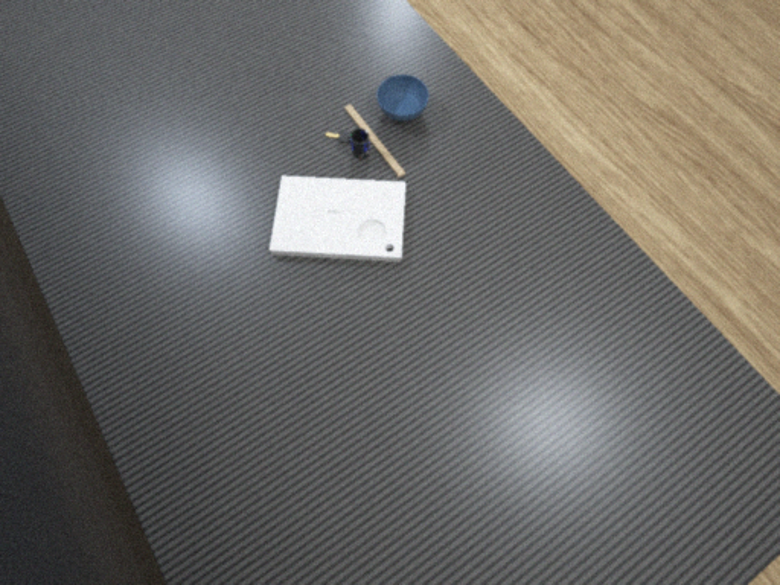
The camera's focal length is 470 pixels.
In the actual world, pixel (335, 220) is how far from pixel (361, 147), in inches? about 5.4 inches
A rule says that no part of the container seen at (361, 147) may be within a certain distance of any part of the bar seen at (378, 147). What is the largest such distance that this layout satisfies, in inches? about 0.5 inches
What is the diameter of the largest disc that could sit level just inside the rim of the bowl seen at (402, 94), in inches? about 3.5 inches
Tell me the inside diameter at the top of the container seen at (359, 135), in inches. about 1.1 inches
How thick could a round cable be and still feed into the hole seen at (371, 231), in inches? about 1.8 inches
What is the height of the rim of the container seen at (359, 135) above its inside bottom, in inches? about 1.6 inches
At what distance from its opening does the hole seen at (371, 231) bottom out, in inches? about 0.3 inches
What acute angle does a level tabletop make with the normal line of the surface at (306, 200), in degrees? about 90 deg
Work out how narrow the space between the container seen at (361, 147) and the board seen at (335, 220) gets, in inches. about 2.1 inches
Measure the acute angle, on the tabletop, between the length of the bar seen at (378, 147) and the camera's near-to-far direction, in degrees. about 34 deg
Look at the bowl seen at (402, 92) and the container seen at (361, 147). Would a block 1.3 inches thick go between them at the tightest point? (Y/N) Y
